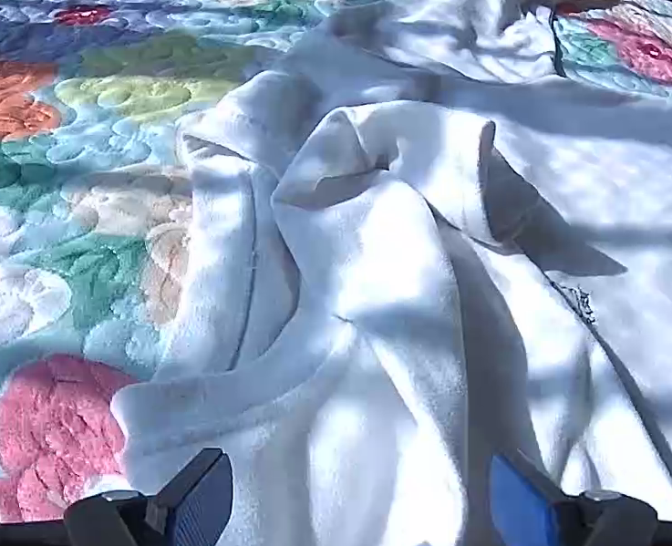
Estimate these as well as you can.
The point at (617,435) and the point at (77,273) differ in depth, and the closer of them is the point at (617,435).
The image puts the point at (15,170) at a depth of 0.329 metres.
Measured from the camera, the point at (293,388) is 0.243 metres away.
As far as I can tell, the point at (431,223) is 0.297 metres from the camera.
Seen from the camera, the point at (242,517) lies at a depth of 0.191 metres.
The point at (319,350) lies at roughly 0.260 metres from the camera.
The Euclidean distance from the point at (242,517) to the point at (617,435) measures 0.146 metres.
Taking depth into account, the point at (15,170) and the point at (293,388) are 0.201 metres apart.
